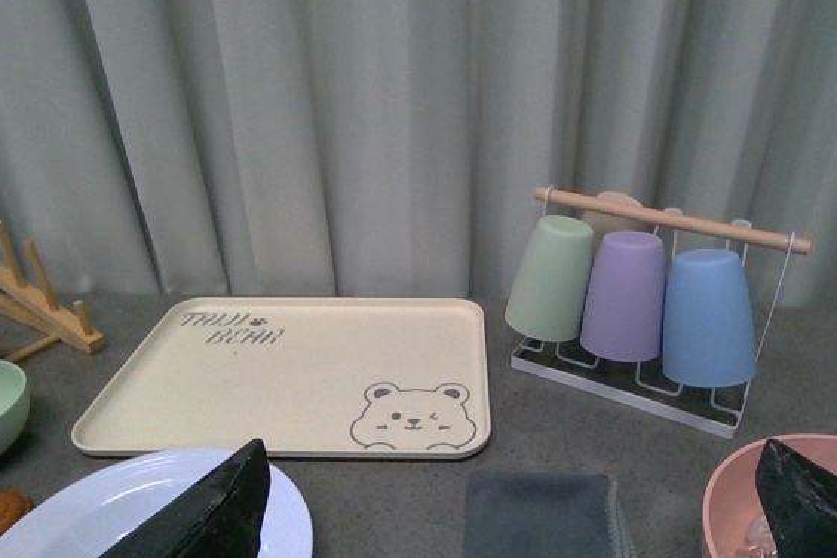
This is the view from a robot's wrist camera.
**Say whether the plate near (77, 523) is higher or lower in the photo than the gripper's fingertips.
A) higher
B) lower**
B

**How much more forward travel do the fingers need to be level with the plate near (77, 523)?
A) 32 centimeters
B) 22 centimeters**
B

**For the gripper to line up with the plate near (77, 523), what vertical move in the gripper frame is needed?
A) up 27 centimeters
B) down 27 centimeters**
B

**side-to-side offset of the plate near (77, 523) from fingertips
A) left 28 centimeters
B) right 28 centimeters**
A

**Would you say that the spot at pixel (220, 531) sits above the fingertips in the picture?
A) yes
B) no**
B

